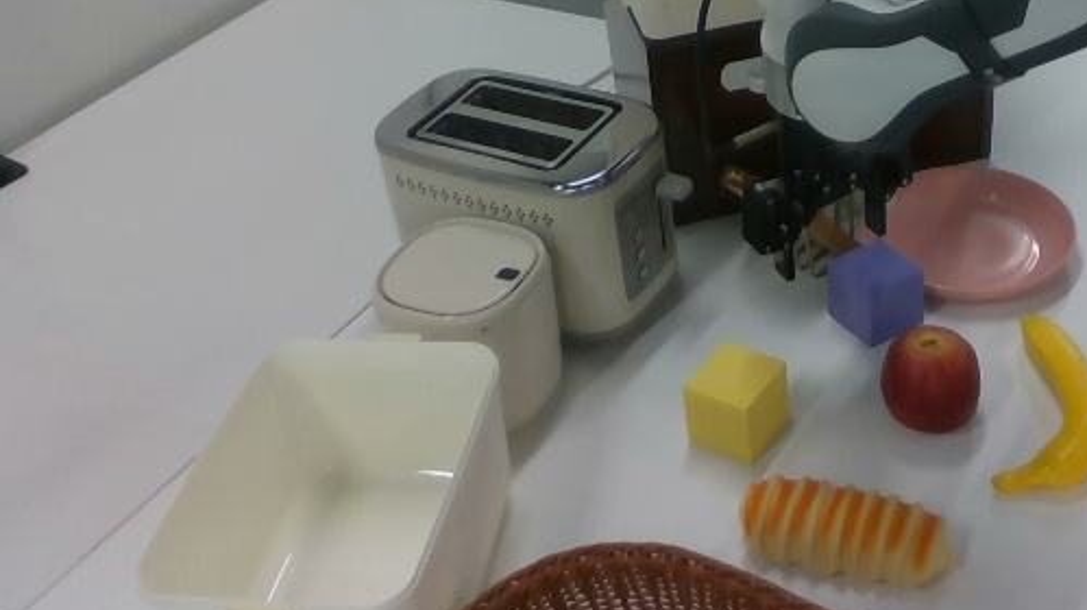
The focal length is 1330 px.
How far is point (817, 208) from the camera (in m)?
1.040
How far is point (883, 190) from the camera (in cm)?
107.8
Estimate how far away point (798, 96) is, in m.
0.828
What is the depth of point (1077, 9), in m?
0.710
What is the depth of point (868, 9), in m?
0.804
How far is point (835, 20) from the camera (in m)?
0.803
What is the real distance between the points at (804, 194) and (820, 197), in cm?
1.2
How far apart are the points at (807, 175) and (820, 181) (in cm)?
1.5
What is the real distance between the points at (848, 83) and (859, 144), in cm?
4.9
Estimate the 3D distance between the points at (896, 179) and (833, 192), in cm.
6.6
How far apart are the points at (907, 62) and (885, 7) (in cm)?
4.2
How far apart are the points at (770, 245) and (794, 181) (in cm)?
5.6
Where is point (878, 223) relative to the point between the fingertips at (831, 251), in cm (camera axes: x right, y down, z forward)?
4.0, -2.4, -0.2
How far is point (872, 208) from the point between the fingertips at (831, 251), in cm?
5.0
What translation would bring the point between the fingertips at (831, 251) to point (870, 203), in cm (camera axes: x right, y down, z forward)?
3.2, -4.0, -0.2
